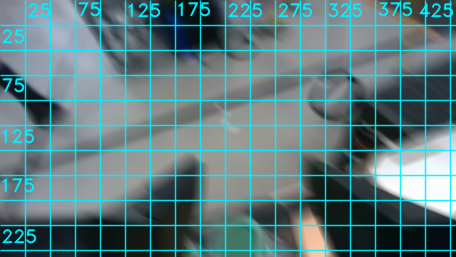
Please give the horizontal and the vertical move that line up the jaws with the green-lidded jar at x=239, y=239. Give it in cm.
0.3 centimeters to the left; 8.0 centimeters down.
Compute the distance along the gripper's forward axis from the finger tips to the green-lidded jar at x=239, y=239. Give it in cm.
3.8 centimeters.
